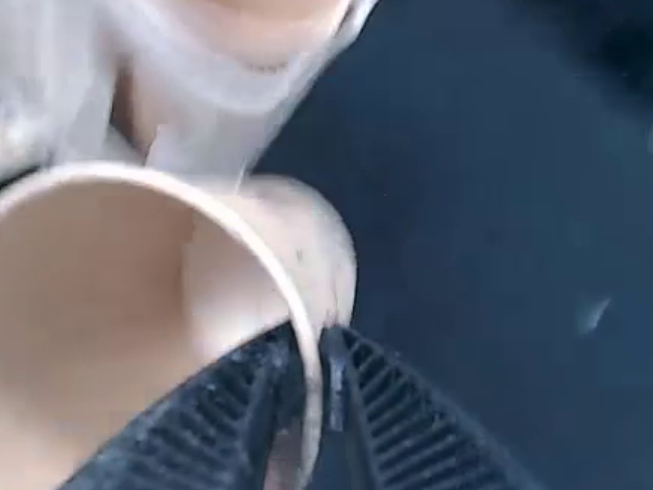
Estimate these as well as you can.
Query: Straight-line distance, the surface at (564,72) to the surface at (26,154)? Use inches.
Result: about 14.3 inches
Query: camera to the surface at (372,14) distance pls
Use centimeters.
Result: about 44.3 centimeters
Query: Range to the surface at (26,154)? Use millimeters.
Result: about 334 millimeters
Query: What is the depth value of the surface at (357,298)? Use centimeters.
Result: about 37.3 centimeters
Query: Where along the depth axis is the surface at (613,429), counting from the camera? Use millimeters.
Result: about 404 millimeters
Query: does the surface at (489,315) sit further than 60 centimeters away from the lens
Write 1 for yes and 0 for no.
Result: 0
